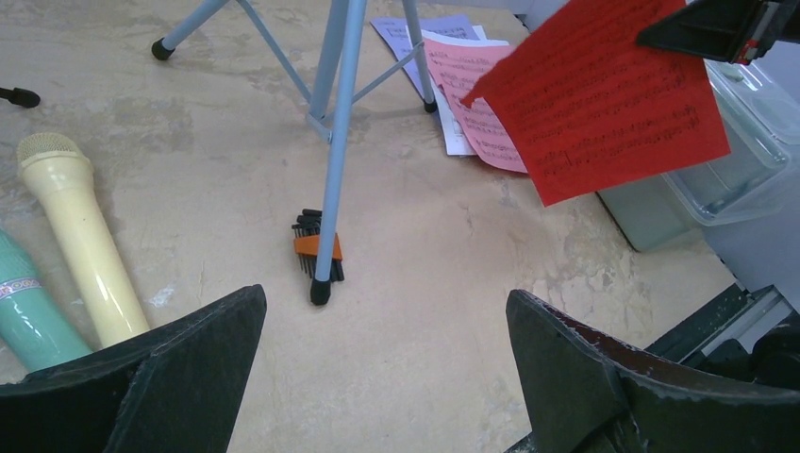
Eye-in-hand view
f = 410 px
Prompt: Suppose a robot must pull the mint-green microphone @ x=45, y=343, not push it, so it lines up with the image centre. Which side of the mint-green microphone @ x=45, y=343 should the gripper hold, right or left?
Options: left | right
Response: right

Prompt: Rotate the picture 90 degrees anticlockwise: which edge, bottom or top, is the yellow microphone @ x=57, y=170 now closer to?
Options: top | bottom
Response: bottom

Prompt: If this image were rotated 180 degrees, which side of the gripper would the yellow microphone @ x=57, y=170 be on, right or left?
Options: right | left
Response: right

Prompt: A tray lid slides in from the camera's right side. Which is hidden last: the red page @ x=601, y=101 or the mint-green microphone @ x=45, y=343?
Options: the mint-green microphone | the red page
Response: the mint-green microphone

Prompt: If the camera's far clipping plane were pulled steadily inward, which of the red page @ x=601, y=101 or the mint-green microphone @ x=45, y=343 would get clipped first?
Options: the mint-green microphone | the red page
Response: the red page

